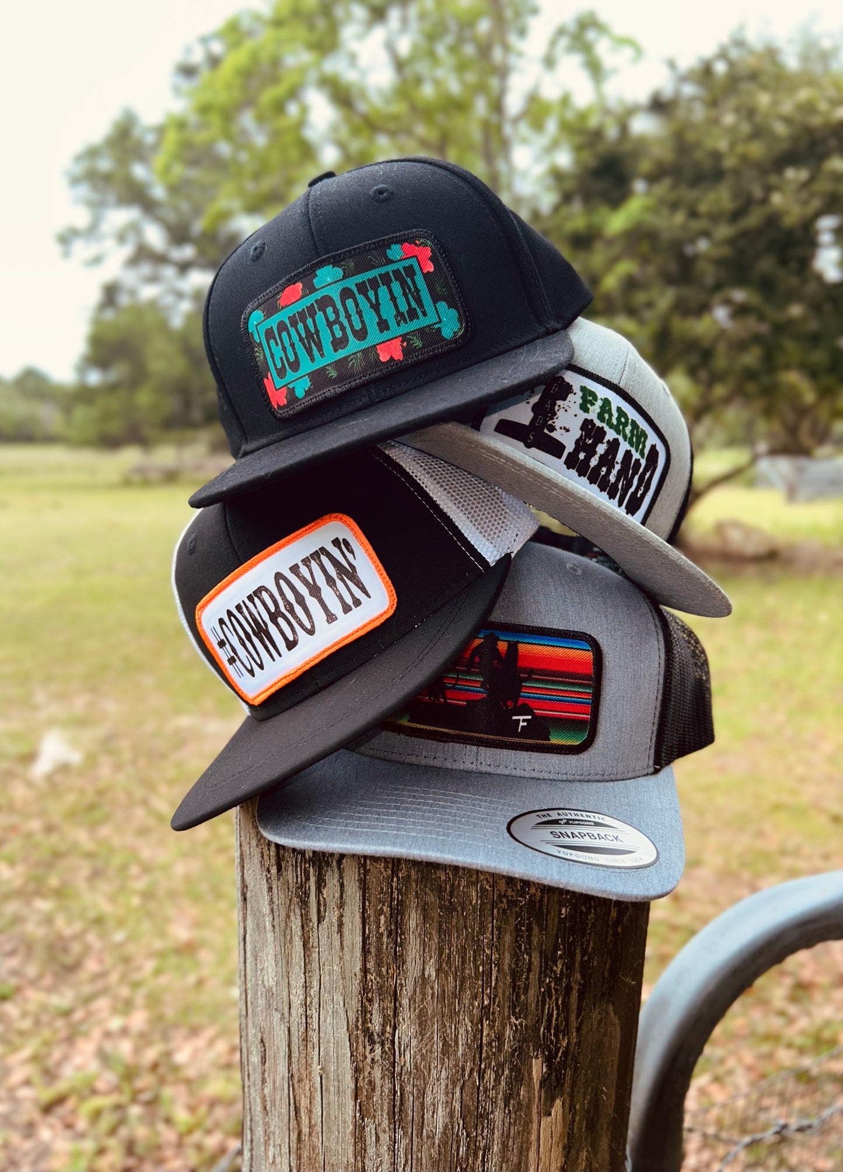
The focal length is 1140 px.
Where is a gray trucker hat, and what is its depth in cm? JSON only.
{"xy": [529, 745], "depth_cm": 54.2}
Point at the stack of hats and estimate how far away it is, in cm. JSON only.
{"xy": [442, 545], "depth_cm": 51.9}
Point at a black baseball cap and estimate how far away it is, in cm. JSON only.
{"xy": [380, 317], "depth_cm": 51.0}
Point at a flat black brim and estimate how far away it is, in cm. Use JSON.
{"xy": [394, 417], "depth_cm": 48.2}
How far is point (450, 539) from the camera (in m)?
0.518
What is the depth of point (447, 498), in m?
0.519
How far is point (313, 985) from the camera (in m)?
0.513
